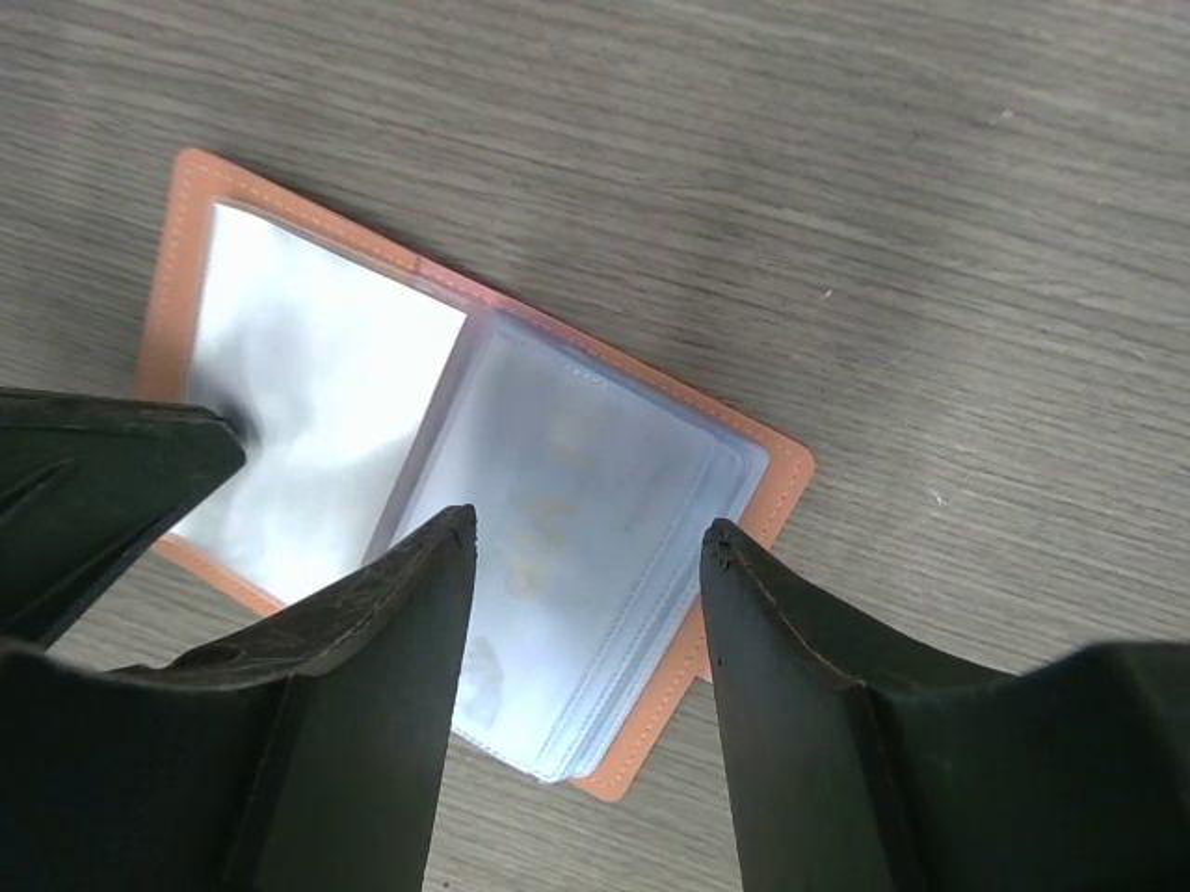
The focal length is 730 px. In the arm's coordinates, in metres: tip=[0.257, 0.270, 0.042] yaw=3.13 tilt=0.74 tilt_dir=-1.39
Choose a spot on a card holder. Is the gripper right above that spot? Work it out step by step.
Card holder: pixel (592, 463)
Spot straight below the gripper: (605, 503)
Gap right in the image ≈ -0.003 m
Gap up in the image ≈ 0.010 m
Image right, in the arm's axes = (cos(yaw), sin(yaw)) = (cos(3.13), sin(3.13)) = (-1.000, 0.012)
Image up, in the arm's axes = (-sin(yaw), cos(yaw)) = (-0.012, -1.000)
Move = gap right × image right + gap up × image up = -0.003 × (-1.000, 0.012) + 0.010 × (-0.012, -1.000) = (0.003, -0.010) m
Target = tip + move = (0.257, 0.270) + (0.003, -0.010) = (0.260, 0.260) m
Distance to move = √(0.003² + (-0.010)²) = 0.010 m
Lined up (within 0.02 m)? 0.010 < 0.02, so yes
